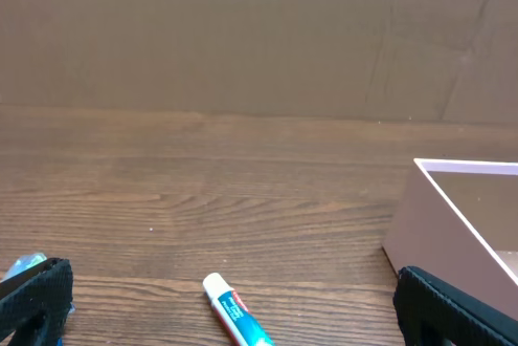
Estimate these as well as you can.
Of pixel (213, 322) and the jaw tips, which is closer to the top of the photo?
The jaw tips.

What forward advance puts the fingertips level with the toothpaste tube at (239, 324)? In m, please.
0.092 m.

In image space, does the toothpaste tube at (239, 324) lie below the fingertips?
Yes.

